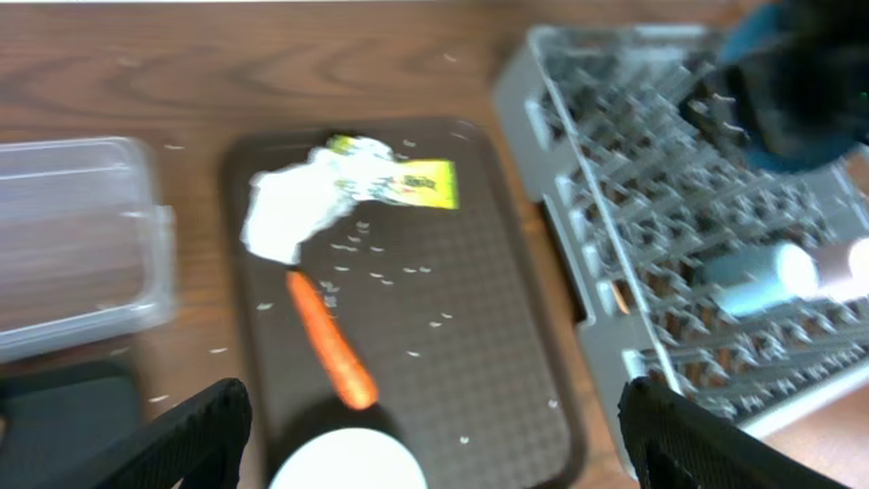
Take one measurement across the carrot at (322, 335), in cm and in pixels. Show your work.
Real span ~ 13.8 cm
Edge pixels: (286, 279), (369, 407)
Span in the image = sqrt((369 - 286)**2 + (407 - 279)**2) = 153 px
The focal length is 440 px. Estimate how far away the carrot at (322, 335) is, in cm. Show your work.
Distance = focal length * real span / span in the image = 440 * 13.8 / 153 = 39.7 cm
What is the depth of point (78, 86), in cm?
41.5
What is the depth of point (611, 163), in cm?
55.5
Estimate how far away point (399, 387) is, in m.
0.409
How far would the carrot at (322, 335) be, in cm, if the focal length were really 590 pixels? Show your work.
Distance = focal length * real span / span in the image = 590 * 13.8 / 153 = 53.2 cm
